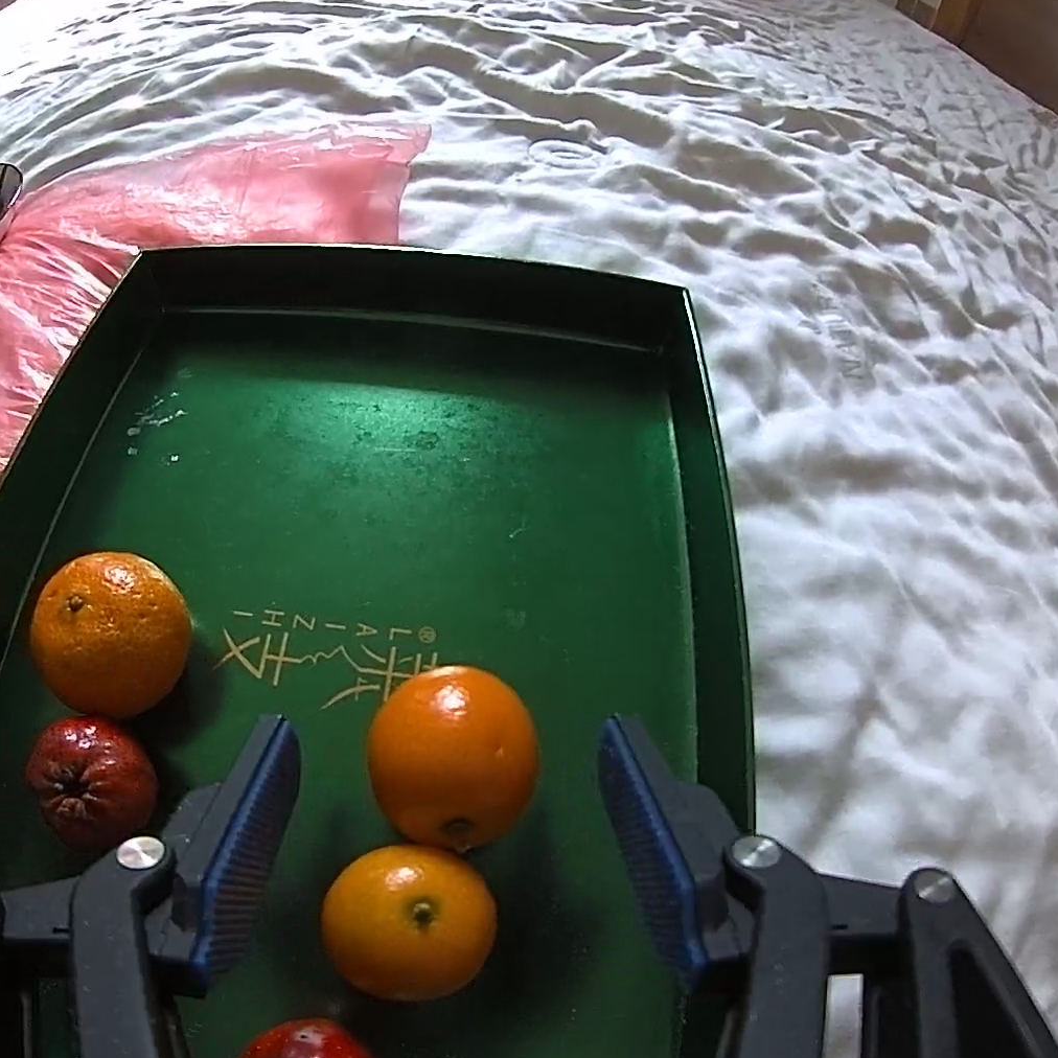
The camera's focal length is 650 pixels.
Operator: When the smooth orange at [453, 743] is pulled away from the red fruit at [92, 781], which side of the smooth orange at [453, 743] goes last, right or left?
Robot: left
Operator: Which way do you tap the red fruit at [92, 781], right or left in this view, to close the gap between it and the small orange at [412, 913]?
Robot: right
